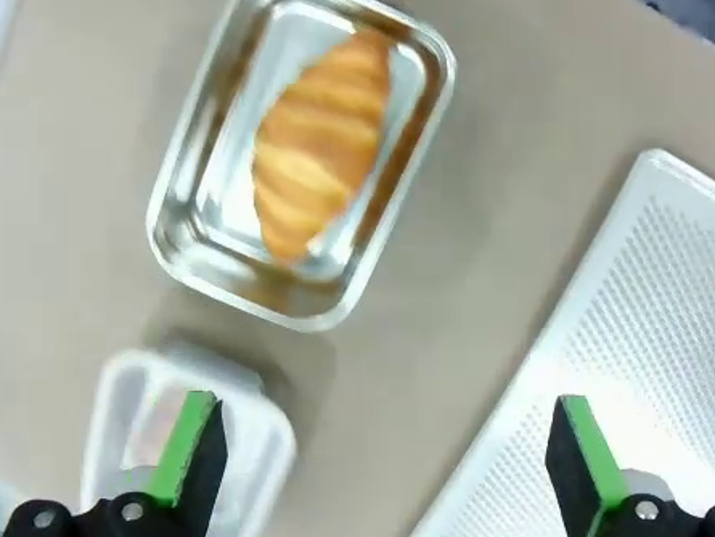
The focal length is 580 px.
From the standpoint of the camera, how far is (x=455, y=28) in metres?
0.33

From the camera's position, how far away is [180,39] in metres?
0.34

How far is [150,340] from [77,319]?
0.06m

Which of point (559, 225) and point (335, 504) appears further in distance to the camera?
point (335, 504)

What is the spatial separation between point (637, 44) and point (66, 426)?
0.52 metres

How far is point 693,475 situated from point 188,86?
1.647ft

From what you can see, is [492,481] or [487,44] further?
[492,481]

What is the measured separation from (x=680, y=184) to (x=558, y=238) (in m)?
0.09

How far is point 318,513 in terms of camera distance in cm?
45.6

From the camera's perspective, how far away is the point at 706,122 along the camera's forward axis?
33.4 cm

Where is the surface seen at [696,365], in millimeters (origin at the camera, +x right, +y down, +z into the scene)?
(259, 78, 392)

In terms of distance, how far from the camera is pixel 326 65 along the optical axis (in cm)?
31.3

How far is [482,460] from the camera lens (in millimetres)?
426

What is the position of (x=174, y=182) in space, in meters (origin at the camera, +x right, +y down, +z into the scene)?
(-0.106, -0.049, 0.324)

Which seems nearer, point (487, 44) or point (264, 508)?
point (487, 44)

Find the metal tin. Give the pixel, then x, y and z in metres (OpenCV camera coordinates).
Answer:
[301, 150], at (-0.031, -0.063, 0.309)

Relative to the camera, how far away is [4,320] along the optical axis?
0.42 metres

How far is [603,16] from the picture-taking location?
0.32m
